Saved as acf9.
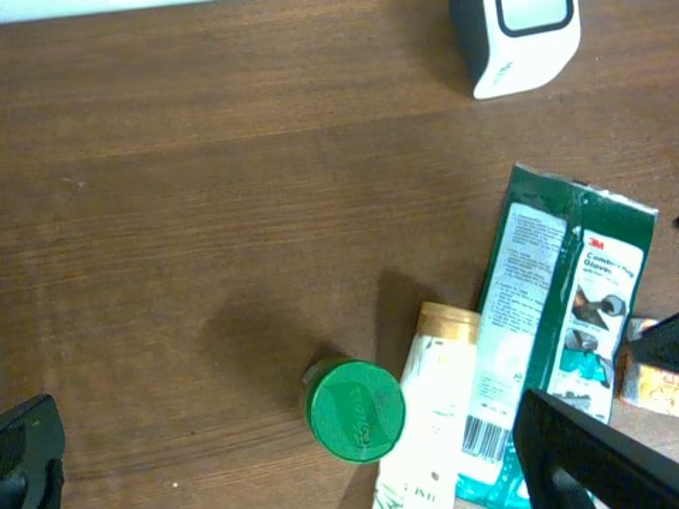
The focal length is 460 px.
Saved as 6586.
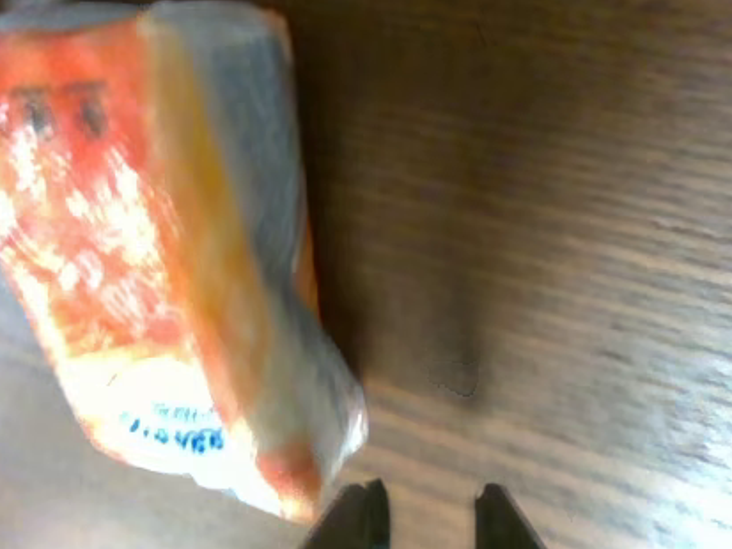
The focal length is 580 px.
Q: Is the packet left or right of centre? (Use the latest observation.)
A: left
